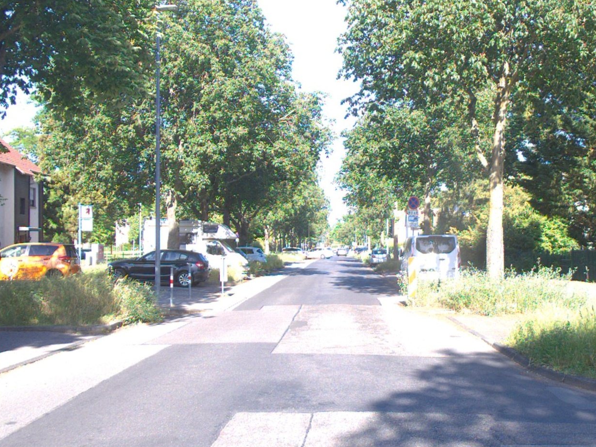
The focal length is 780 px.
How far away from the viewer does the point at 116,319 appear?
16.2 metres

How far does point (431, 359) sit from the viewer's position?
36.3ft

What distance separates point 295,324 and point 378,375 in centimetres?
683

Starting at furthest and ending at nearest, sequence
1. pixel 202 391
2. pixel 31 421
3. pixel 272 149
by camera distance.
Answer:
pixel 272 149 → pixel 202 391 → pixel 31 421

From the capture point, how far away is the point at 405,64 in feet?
53.8

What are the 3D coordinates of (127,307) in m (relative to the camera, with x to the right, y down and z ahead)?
(-3.67, 1.74, 17.02)

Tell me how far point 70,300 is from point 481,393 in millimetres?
10428

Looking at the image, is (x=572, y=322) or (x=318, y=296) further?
(x=318, y=296)

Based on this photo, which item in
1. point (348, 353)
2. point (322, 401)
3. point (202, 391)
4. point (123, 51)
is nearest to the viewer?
point (322, 401)

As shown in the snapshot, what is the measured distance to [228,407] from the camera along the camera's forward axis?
7612 mm

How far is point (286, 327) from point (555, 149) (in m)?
15.9

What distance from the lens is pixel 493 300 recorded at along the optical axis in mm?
18471

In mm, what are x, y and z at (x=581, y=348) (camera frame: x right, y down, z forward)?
(3649, 1534, 9818)

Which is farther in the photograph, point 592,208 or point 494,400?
point 592,208

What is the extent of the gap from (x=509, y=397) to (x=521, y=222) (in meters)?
39.3

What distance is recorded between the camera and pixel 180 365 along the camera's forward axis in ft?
34.5

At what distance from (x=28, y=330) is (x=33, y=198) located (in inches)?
1811

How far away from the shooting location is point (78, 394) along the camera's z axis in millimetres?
8512

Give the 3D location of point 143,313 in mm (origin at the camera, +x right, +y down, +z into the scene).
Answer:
(-3424, 1903, 17463)

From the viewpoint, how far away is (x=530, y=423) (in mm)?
6809

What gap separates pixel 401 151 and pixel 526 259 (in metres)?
8.66

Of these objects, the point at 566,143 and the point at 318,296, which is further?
the point at 566,143

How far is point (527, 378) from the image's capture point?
9.42 m
